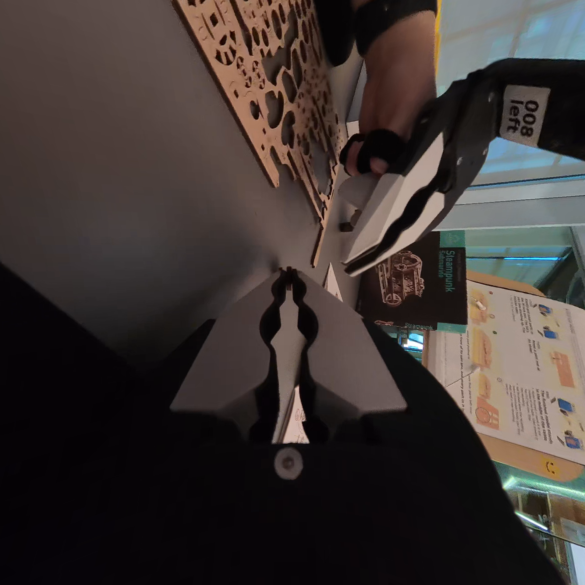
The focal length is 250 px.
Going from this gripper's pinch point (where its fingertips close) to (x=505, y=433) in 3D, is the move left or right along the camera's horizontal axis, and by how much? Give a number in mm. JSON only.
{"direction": "right", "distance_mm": 330}

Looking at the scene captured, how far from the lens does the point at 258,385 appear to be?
70mm

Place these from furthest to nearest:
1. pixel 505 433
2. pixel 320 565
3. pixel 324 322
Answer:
pixel 505 433
pixel 324 322
pixel 320 565

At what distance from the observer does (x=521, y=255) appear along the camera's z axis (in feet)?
11.843

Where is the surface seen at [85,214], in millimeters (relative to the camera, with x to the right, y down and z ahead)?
(-62, -24, 74)

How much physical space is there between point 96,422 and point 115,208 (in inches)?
2.64

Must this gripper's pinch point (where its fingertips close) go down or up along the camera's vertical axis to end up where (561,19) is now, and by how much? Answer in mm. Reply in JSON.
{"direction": "up", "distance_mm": 2003}

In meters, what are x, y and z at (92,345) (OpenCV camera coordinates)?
(-0.062, 0.017, 0.076)

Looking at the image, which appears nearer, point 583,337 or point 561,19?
point 583,337

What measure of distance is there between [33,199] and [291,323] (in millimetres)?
168

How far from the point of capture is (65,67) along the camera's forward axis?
0.222ft

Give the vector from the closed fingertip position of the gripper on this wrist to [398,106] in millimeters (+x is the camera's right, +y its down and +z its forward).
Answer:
(85, -134, 41)

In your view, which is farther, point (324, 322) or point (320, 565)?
point (324, 322)

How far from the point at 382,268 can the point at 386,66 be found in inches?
12.63

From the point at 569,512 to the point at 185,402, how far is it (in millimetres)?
5448

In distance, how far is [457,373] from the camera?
1.371 ft

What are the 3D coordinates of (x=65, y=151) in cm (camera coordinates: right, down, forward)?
(-6.4, -4.0, 6.9)

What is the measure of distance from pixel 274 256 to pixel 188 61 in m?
0.108

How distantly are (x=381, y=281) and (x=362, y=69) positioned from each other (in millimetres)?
336

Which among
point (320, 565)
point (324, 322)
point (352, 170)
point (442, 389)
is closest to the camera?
point (320, 565)

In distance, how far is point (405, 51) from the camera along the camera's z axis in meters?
0.193

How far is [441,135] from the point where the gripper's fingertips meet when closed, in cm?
13.3

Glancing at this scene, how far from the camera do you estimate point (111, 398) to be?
79mm

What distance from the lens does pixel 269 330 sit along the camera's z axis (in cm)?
10.1

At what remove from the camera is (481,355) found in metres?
0.435

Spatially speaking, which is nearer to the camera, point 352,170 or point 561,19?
point 352,170

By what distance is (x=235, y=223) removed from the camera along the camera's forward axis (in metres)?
0.136
